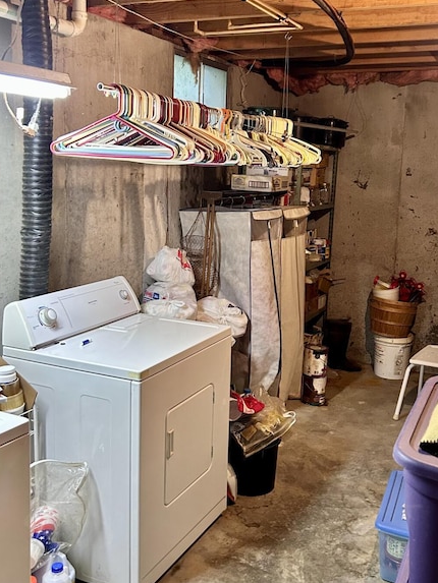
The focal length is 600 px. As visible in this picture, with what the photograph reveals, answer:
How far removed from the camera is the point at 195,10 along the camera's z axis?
3.25 m

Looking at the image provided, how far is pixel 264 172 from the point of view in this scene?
13.8ft

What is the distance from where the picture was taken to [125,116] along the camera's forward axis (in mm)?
2350

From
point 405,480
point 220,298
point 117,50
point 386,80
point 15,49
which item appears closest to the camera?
point 405,480

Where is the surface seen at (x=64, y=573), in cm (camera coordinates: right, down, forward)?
(-56, 103, 226)

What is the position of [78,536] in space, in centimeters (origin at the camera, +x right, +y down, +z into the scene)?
(-55, 97, 245)

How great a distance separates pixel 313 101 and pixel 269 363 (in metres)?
2.70

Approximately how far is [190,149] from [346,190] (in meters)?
3.25

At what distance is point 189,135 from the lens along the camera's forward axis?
8.45ft

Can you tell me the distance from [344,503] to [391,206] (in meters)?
2.96

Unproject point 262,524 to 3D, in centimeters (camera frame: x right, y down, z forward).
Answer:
(21, 113, 293)

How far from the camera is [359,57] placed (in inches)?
175

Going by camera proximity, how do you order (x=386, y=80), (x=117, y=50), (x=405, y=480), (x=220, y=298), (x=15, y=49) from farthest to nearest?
(x=386, y=80) > (x=220, y=298) > (x=117, y=50) > (x=15, y=49) > (x=405, y=480)

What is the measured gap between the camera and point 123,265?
137 inches

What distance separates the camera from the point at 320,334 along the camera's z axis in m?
4.82

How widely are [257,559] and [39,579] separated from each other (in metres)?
0.93

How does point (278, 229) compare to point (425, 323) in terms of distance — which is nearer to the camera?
point (278, 229)

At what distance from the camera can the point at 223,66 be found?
4.42 m

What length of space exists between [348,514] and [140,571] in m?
1.15

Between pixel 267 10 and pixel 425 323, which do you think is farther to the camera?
pixel 425 323

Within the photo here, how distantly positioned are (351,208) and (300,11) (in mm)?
2461

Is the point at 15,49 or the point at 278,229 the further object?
the point at 278,229

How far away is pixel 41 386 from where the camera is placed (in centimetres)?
247
